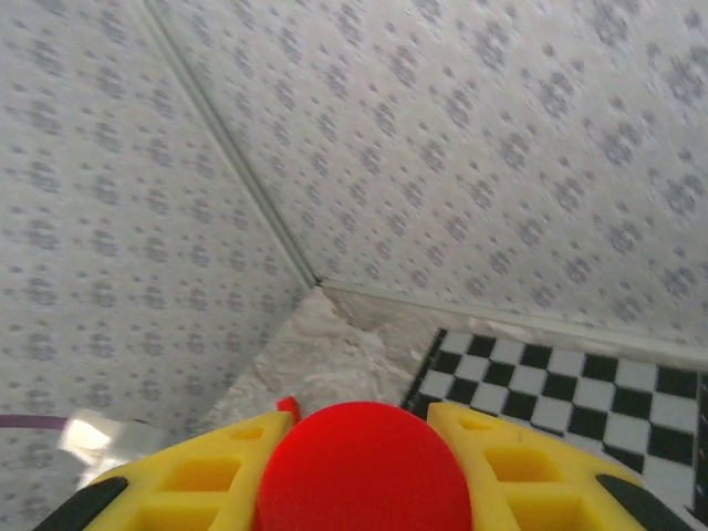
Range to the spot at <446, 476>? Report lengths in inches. About 2.4 in
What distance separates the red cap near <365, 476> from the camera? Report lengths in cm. About 6.1 cm
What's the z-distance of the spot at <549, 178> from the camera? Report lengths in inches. About 21.1 in
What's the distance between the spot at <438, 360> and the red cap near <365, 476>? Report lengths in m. About 0.620 m
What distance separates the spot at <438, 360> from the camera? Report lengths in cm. About 65.8 cm
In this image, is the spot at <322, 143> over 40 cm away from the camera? Yes
